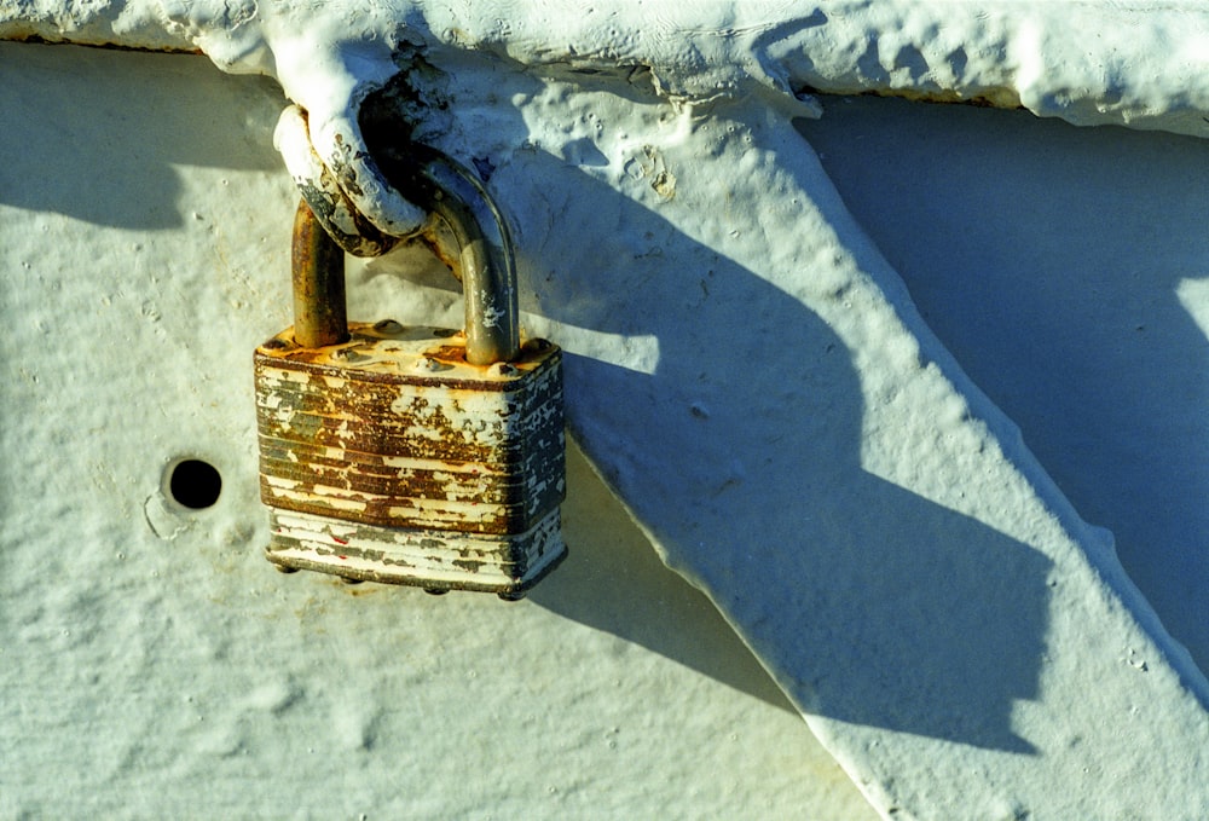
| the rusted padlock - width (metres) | 0.046 |
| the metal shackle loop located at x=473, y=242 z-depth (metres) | 0.318 |
